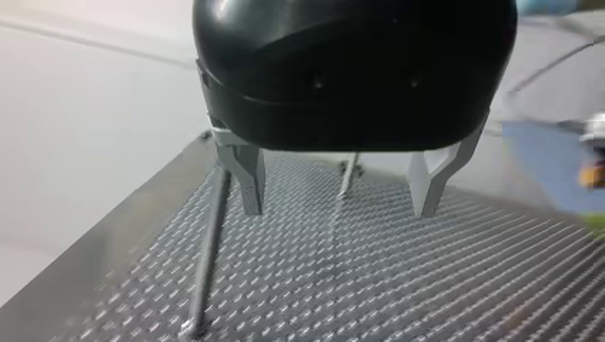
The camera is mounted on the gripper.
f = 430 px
Please determine whether the post located at (210, 241) is closer to the camera than the surface at (130, 126). Format: JSON
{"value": true}
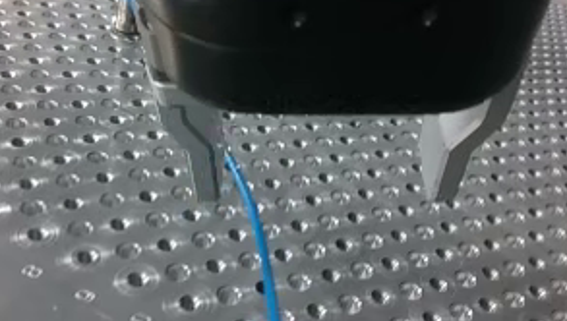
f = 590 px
Please determine whether the surface at (413, 142) is closer to the camera than the surface at (122, 192). Format: JSON
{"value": false}
